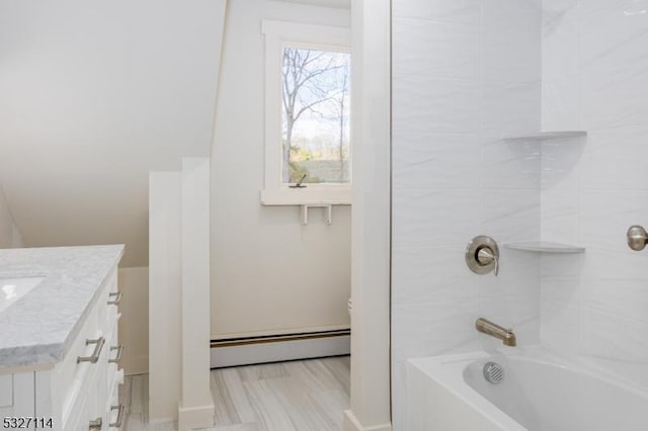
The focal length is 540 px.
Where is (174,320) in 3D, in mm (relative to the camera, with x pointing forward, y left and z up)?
(2678, 744, -522)

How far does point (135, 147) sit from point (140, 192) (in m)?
0.34

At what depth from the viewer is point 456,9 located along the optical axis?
2.26m

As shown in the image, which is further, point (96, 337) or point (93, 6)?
point (93, 6)

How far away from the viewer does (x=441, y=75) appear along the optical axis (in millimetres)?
2248

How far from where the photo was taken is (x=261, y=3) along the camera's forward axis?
333 centimetres

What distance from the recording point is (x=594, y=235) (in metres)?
2.12

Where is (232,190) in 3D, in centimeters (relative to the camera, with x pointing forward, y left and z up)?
(339, 58, 16)

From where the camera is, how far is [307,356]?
3578mm

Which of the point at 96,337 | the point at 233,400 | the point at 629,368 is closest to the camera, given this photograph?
the point at 96,337

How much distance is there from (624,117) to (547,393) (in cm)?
111

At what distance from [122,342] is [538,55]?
110 inches

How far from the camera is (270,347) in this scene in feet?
11.5

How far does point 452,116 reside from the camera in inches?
89.4

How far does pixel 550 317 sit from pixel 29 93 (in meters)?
2.41

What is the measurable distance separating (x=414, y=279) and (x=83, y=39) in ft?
5.37

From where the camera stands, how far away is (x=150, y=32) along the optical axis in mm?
2121

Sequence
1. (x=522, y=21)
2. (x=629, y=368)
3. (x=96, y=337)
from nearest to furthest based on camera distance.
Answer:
(x=96, y=337) → (x=629, y=368) → (x=522, y=21)

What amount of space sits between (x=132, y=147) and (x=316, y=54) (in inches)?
59.8

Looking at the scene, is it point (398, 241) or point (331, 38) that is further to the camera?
point (331, 38)

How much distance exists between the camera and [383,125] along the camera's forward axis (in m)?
2.21

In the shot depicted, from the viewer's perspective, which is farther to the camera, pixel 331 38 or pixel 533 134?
pixel 331 38

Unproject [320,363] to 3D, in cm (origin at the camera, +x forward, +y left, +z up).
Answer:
(349, 2, -96)
